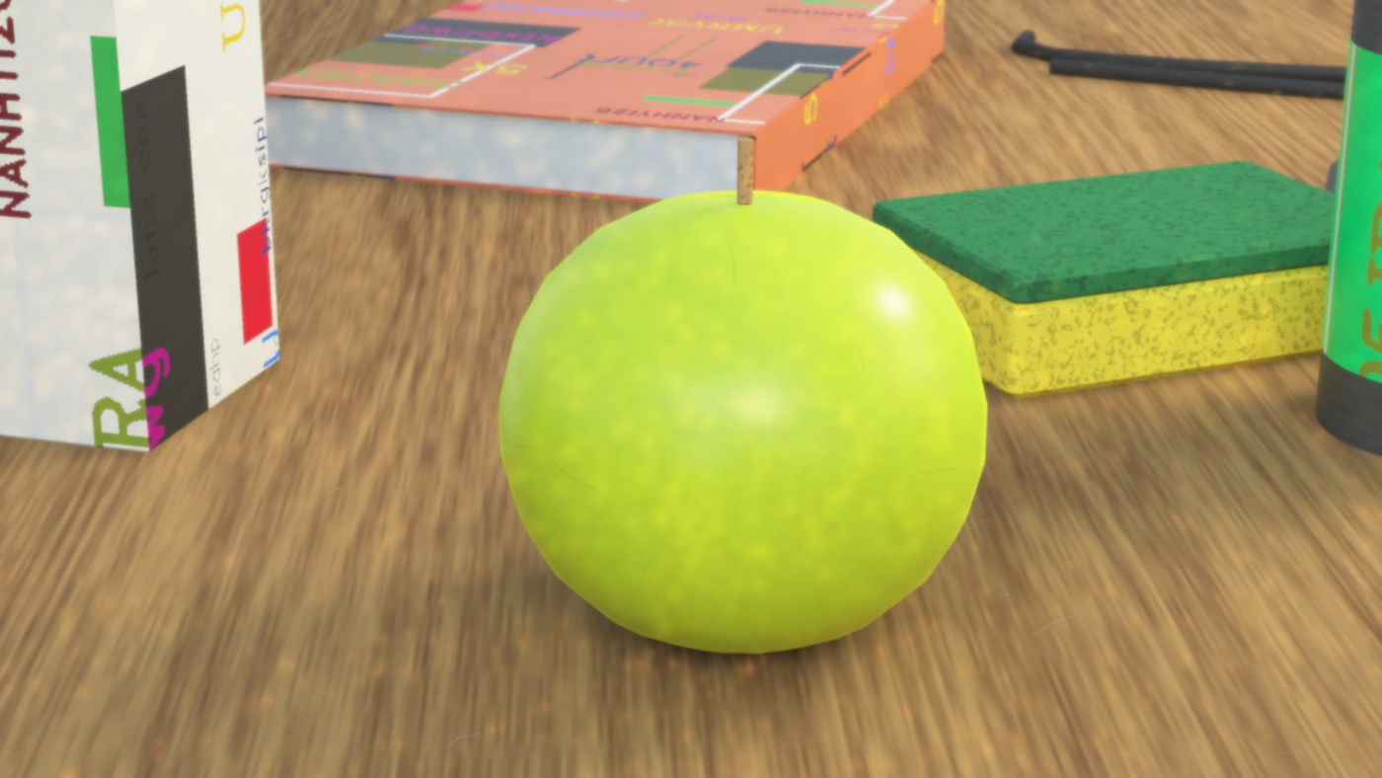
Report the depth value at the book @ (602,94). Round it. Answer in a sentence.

The z-distance from the camera to the book @ (602,94) is 67 centimetres.

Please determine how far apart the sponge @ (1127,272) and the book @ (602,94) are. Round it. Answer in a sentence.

The straight-line distance between the sponge @ (1127,272) and the book @ (602,94) is 22 centimetres.

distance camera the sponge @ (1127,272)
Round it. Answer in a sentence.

From the viewpoint of this photo, the sponge @ (1127,272) is 50 centimetres away.

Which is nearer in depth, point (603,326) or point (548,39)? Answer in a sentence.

Comparing how far point (603,326) and point (548,39) are from the camera, the nearer is point (603,326).

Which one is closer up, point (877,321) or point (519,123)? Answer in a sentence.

When point (877,321) and point (519,123) are compared by distance to the camera, the closer is point (877,321).

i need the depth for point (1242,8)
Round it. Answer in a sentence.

Measured from the camera, point (1242,8) is 92 centimetres away.

